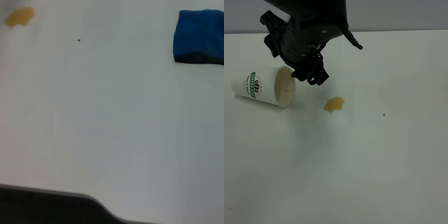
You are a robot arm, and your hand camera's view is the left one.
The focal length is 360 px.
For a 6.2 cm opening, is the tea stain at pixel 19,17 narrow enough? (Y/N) Y.
